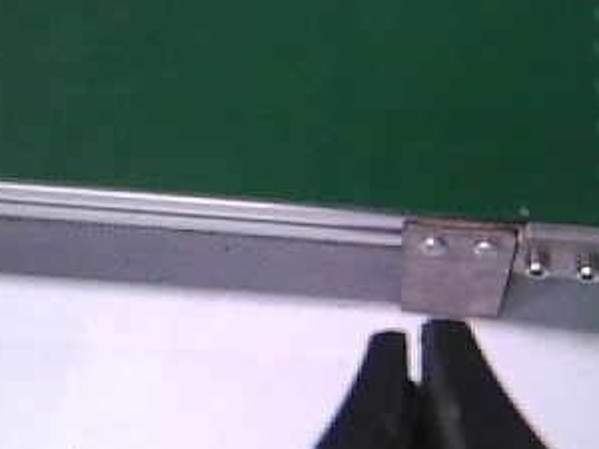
Input: What is the depth value of the green conveyor belt at [260, 18]? (in centimetres) A rough figure will do.
Output: Around 30 centimetres
Input: Tell me the distance from the viewpoint to pixel [448, 286]. (in centimetres) A rough figure will do.
Output: Around 31 centimetres
Input: So how far away from us is pixel [100, 414] in this picture? (in centimetres) A rough figure will do.
Output: Around 33 centimetres
Input: Which is the far one, pixel [214, 430] or pixel [360, 196]?
Output: Pixel [214, 430]
Input: What is the direct line distance between pixel [100, 414] and the green conveyor belt at [260, 18]? (in centimetres) A rough figure will do.
Output: Around 14 centimetres
Input: What is the distance between pixel [330, 404] and pixel [360, 196], measured point to point? (in centimetres) A rough figure will do.
Output: Around 8 centimetres
Input: Depth to pixel [554, 22], please. (in centimetres) A rough figure will do.
Output: Around 29 centimetres
Input: I want to know how far pixel [62, 436] is from the camera. (in centimetres) A rough figure will do.
Output: Around 33 centimetres
